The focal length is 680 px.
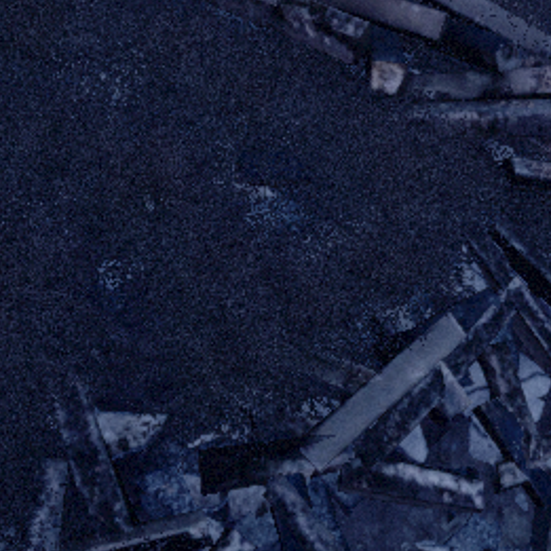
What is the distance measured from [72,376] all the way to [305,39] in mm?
2815

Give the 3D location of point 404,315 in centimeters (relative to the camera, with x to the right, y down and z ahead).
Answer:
(82, 26, 413)

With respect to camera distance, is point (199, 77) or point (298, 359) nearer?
point (298, 359)

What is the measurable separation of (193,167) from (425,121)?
1.74 m

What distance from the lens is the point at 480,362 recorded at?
177 inches

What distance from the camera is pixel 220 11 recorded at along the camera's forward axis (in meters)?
5.38

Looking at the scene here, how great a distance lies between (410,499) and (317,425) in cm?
72

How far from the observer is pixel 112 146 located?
4.48m

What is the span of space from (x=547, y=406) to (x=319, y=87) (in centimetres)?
279

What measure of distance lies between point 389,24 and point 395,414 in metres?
2.88

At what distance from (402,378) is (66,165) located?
235 centimetres

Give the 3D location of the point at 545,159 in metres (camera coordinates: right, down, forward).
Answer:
(2.30, -0.98, 5.50)

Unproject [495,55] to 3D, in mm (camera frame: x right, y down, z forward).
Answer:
(1618, -1590, 4856)

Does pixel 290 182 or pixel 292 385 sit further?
pixel 290 182

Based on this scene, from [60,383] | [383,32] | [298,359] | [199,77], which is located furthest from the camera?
[383,32]

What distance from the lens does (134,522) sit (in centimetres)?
369

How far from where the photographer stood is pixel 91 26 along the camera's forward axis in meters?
4.83

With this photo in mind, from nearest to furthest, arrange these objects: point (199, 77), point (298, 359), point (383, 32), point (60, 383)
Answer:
1. point (60, 383)
2. point (298, 359)
3. point (199, 77)
4. point (383, 32)

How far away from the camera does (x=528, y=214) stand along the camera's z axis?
16.8ft

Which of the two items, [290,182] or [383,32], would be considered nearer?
[290,182]

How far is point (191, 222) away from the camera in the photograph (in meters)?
4.17

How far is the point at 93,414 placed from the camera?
3.81m

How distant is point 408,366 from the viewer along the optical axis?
4.24 meters
